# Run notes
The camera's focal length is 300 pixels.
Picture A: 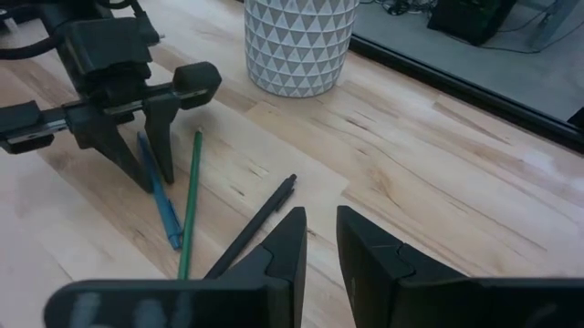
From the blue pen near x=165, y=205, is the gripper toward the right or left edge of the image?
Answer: Right.
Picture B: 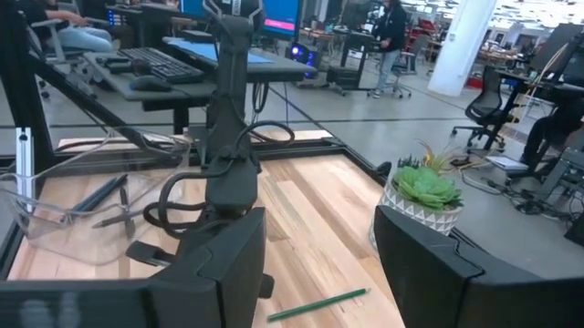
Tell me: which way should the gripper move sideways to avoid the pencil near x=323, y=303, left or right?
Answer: Left.
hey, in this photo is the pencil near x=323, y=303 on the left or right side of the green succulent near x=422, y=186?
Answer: Left.
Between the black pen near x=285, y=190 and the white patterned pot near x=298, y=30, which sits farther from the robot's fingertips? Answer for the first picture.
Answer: The white patterned pot.
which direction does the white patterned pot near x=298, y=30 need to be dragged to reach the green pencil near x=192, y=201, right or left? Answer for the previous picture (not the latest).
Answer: Left.
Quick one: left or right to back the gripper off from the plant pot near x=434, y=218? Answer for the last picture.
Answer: Left.
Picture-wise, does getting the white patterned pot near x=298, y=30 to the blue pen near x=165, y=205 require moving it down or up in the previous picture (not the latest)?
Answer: Down.
